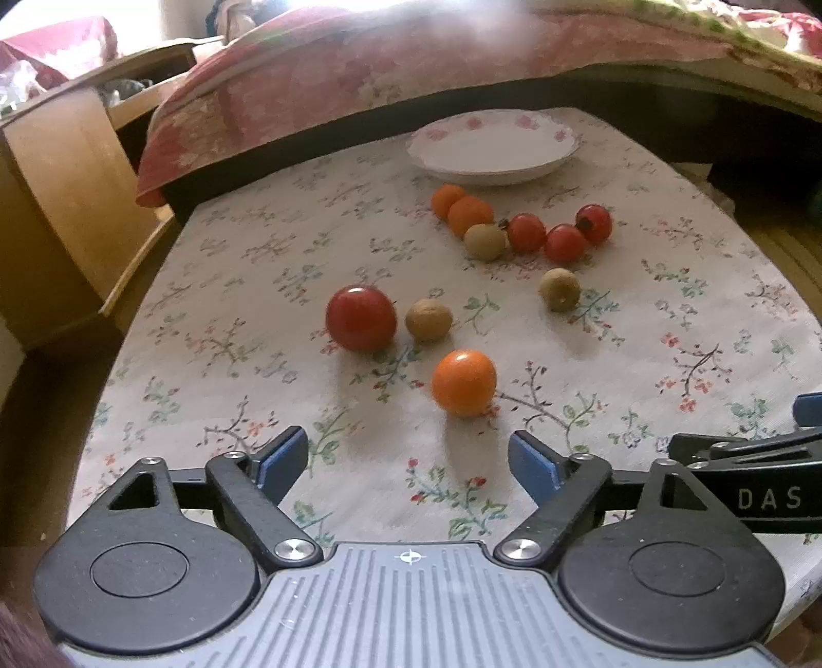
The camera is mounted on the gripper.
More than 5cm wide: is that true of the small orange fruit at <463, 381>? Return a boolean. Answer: false
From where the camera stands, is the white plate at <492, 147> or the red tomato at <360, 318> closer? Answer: the red tomato
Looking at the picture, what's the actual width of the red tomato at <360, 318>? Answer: around 4.1cm
